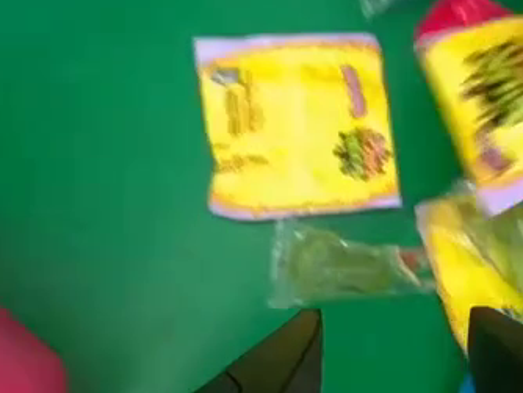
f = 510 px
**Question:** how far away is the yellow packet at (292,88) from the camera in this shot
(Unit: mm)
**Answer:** Somewhere near 215 mm.

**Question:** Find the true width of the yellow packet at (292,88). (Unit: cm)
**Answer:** 7.8 cm wide.

